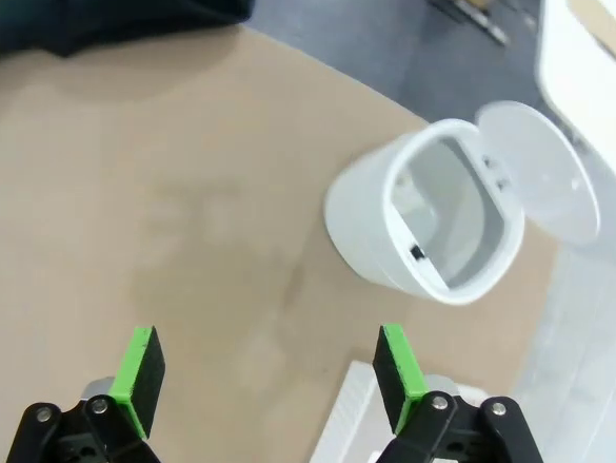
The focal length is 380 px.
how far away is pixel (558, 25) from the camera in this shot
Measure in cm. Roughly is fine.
About 53 centimeters.
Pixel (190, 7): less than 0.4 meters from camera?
Yes.
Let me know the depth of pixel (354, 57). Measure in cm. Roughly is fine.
About 138 centimeters.
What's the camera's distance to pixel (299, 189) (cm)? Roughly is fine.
About 39 centimeters.
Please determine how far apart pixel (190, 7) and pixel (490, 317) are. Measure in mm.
About 497 millimeters.
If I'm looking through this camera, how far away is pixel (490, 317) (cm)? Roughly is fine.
About 46 centimeters.
